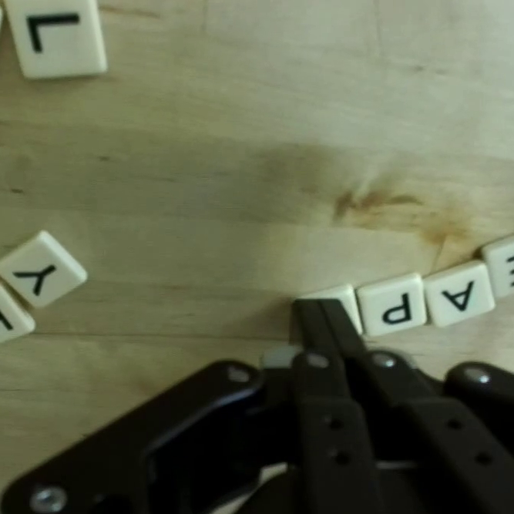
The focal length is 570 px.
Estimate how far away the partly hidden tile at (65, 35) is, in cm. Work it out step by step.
Physical span: about 1.9 cm
Endpoints: (15, 40), (101, 32)
Span in the image = sqrt((101 - 15)^2 + (40 - 32)^2) = 86 px
Depth = focal length * physical span / span in the image = 570 * 1.9 / 86 = 12.6 cm
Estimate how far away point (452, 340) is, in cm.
18.5
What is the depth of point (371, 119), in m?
0.141
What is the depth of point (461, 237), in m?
0.162
